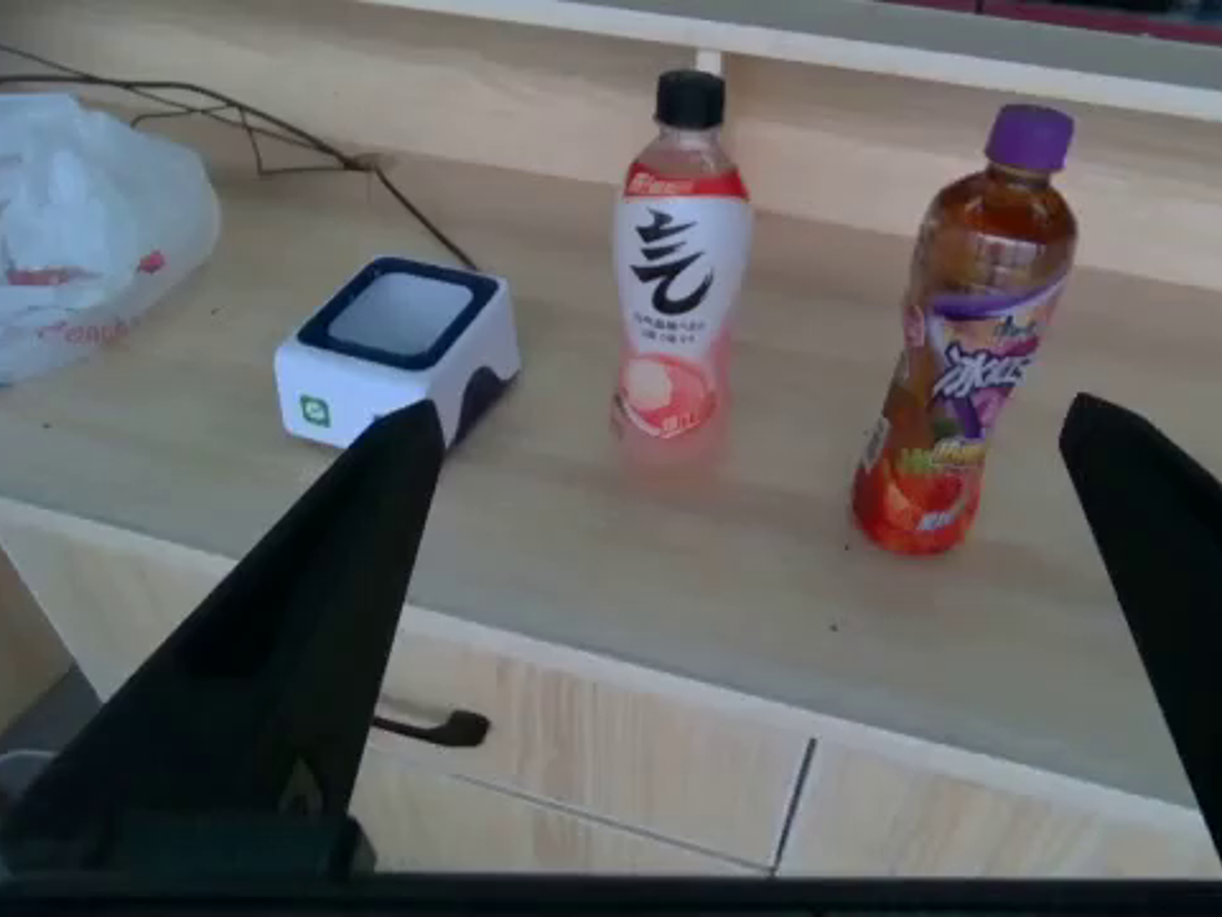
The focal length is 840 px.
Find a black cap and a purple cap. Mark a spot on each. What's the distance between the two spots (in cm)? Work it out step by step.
Black cap: pixel (691, 100), depth ≈ 34.3 cm
Purple cap: pixel (1032, 138), depth ≈ 31.3 cm
Gap in the image plane ≈ 13.2 cm
Depth gap = 34.3 - 31.3 = 3.0 cm
Straight-line distance = √(gap in the image plane² + depth gap²) = √(13.2² + 3.0²) = 13.5 cm
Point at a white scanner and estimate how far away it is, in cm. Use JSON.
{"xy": [395, 355], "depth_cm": 43.6}
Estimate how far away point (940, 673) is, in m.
0.380
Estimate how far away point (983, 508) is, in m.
0.464
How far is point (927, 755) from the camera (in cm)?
36.1
